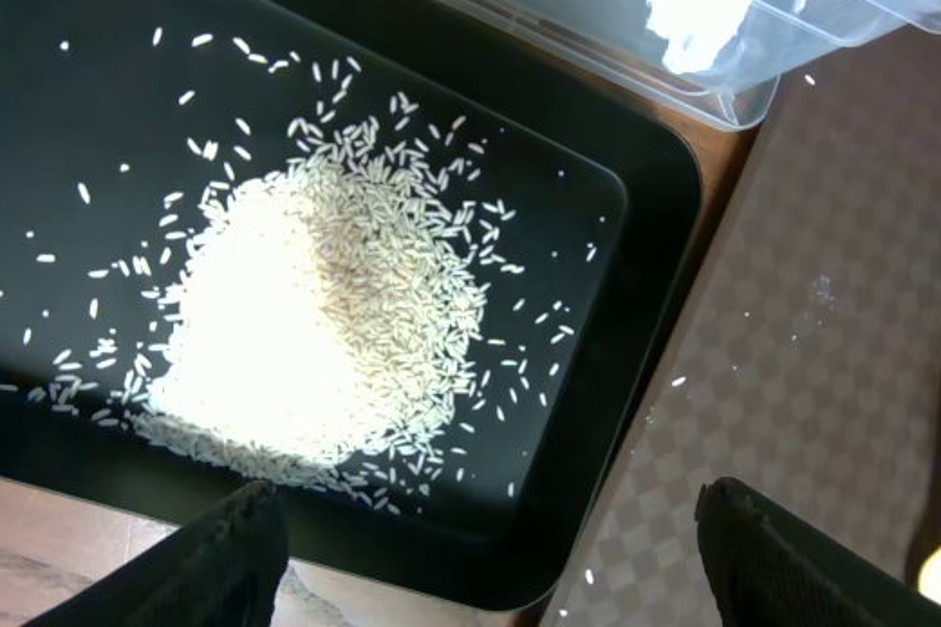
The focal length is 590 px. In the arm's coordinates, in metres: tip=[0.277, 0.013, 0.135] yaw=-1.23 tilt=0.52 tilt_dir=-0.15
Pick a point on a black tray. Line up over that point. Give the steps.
Black tray: at (24, 118)
Going straight down, the gripper lands at: (391, 386)
Offset right in the picture ≈ -0.126 m
Offset up in the picture ≈ 0.093 m
Picture right, in the arm's axes = (cos(yaw), sin(yaw)) = (cos(-1.23), sin(-1.23)) = (0.334, -0.942)
Picture up, in the arm's axes = (-sin(yaw), cos(yaw)) = (0.942, 0.334)
Move = offset right · picture right + offset up · picture up = -0.126 · (0.334, -0.942) + 0.093 · (0.942, 0.334) = (0.046, 0.150) m
Goal = tip + move = (0.277, 0.013) + (0.046, 0.150) = (0.323, 0.163) m
Length of the move = √(0.046² + 0.150²) = 0.157 m
Already lined up (within 0.02 m)? 0.157 ≥ 0.02, so no
